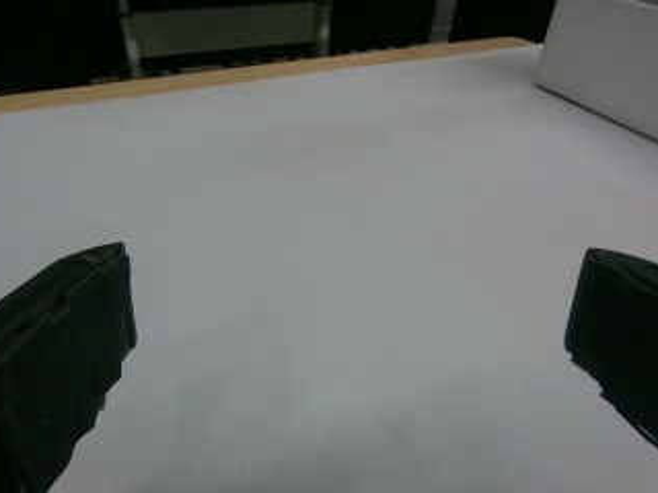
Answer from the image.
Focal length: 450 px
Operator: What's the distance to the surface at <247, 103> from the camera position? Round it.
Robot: About 16 in.
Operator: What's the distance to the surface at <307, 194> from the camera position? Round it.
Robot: About 11 in.
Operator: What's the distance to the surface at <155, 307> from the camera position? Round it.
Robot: About 8 in.
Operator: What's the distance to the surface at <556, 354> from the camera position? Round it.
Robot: About 8 in.
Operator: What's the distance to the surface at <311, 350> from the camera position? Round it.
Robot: About 8 in.
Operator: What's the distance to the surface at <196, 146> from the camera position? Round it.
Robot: About 13 in.
